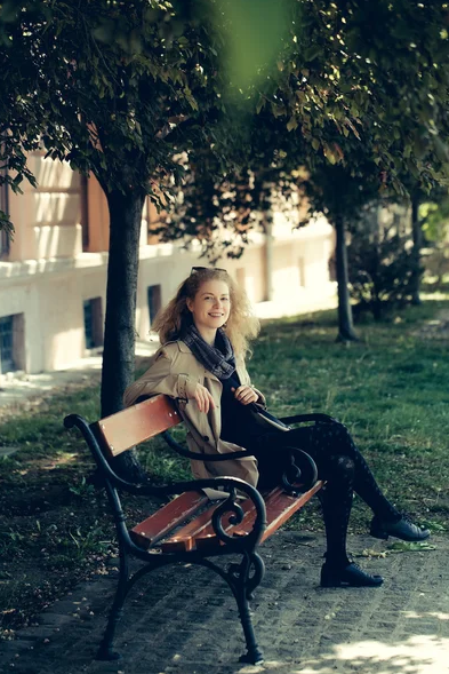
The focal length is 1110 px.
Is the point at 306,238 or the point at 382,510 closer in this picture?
the point at 382,510

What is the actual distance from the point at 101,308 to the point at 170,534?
9.48 metres

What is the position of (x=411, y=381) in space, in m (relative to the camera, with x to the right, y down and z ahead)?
(1.92, 0.46, 11.38)

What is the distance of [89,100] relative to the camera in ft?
19.2

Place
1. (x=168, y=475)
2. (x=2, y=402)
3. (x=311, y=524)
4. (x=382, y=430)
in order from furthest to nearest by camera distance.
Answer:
(x=2, y=402)
(x=382, y=430)
(x=168, y=475)
(x=311, y=524)

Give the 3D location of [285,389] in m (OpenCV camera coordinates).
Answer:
(0.60, 0.52, 10.94)

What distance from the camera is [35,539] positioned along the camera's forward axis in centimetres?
603

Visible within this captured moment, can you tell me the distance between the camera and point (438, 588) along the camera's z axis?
16.8ft

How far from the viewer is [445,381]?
11.4m

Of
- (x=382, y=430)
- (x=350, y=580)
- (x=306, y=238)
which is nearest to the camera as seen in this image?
(x=350, y=580)

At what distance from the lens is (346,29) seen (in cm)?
403

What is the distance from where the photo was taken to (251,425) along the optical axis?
5.36 metres

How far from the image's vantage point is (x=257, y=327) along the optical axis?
5.68m

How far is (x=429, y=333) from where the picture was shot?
1551cm

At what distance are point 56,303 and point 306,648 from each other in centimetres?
922

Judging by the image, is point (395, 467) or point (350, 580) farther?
point (395, 467)

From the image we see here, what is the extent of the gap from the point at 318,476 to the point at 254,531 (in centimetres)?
81

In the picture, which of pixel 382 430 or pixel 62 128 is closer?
pixel 62 128

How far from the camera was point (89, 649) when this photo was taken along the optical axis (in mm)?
4430

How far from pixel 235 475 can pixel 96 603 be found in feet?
2.78

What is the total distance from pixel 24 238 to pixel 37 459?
4.94 meters

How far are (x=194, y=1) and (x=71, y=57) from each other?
227 centimetres

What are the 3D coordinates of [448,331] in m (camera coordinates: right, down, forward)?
(3.17, -0.08, 15.75)
